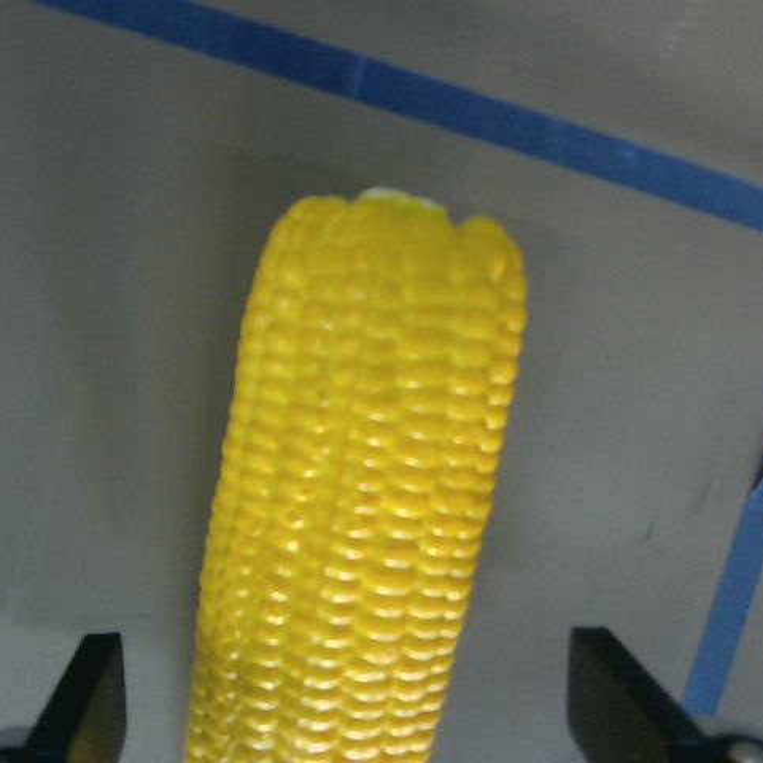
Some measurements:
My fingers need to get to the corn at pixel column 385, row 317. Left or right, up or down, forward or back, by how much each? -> Shift 0.4 cm to the right, 7.3 cm up and 3.6 cm back.
